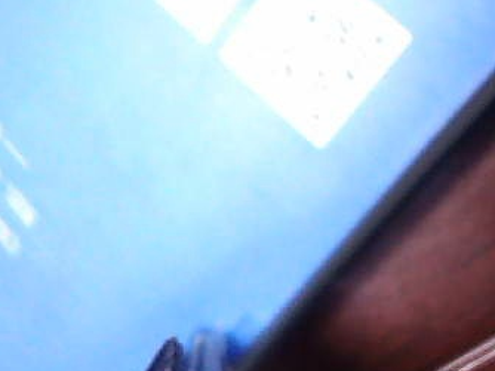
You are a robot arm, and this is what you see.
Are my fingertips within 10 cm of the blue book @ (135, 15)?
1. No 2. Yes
2
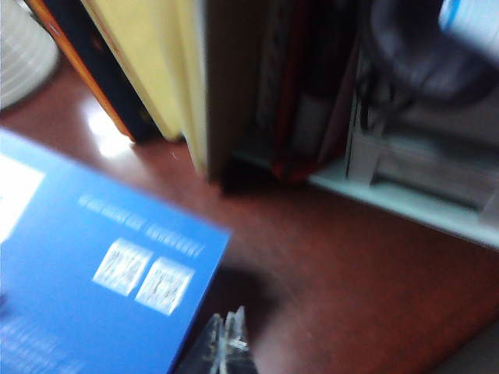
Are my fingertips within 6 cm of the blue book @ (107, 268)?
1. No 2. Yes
1
